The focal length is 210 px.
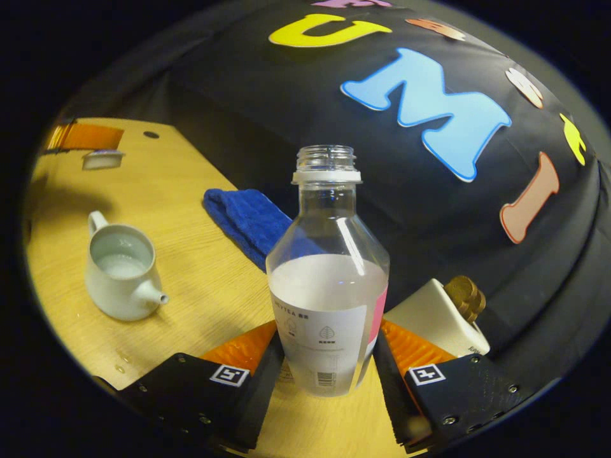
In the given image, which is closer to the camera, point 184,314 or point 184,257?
point 184,314

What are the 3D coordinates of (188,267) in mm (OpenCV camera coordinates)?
(-147, 52, 217)

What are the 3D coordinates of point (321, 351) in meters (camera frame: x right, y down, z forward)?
(0.005, 0.062, 0.075)

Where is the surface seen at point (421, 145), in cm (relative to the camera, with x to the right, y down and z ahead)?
(22.0, -18.9, 31.8)

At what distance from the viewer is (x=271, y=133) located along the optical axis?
394 millimetres

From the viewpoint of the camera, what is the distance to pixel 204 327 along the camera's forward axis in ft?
0.54

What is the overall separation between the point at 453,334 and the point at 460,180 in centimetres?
33.0

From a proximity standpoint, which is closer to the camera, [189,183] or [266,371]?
[266,371]

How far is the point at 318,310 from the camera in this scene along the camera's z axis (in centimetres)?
7.0

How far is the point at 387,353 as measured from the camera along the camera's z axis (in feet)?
0.26

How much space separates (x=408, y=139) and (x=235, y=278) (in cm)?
40.8

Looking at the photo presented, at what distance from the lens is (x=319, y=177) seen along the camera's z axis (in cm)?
7.8

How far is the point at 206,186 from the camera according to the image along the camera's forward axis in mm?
414

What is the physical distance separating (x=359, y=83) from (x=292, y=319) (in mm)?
480

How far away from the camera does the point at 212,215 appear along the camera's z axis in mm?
328

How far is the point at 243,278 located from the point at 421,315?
26.8 centimetres

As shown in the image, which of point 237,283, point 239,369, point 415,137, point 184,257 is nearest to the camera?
point 239,369

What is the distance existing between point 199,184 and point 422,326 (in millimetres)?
513

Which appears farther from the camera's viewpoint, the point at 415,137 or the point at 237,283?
the point at 415,137

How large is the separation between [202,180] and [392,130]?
431 mm

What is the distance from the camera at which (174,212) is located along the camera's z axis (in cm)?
27.8

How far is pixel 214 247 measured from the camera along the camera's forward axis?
0.918ft

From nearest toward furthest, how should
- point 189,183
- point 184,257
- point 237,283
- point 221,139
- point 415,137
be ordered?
point 184,257
point 237,283
point 415,137
point 189,183
point 221,139
